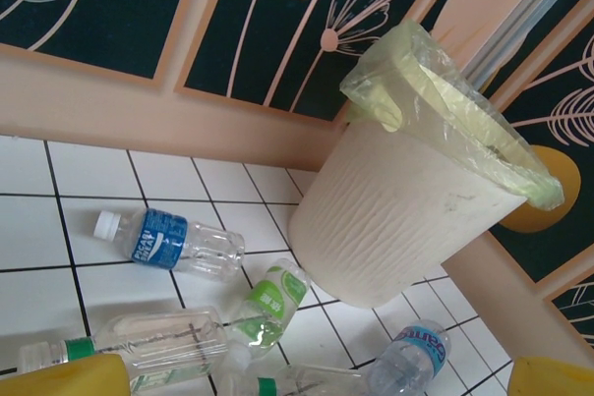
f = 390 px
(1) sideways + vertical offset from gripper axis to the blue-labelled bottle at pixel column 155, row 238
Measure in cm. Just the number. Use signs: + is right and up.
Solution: (-17.0, -11.6)
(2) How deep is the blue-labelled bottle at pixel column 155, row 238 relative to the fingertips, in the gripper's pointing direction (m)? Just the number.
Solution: 0.297
